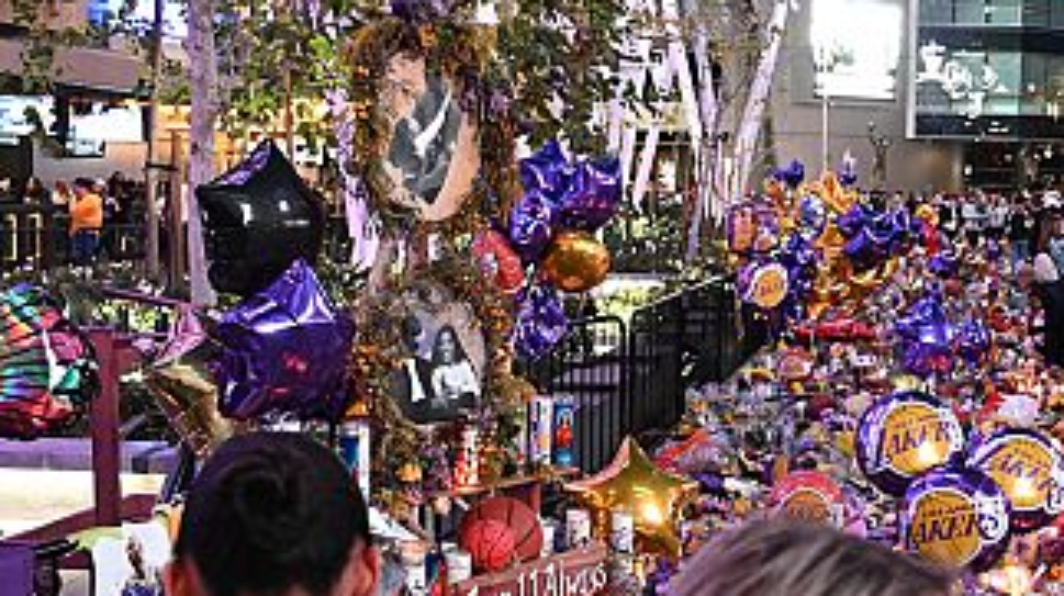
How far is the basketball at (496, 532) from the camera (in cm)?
493.0
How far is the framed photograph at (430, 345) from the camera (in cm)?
495.3
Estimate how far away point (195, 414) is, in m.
4.63
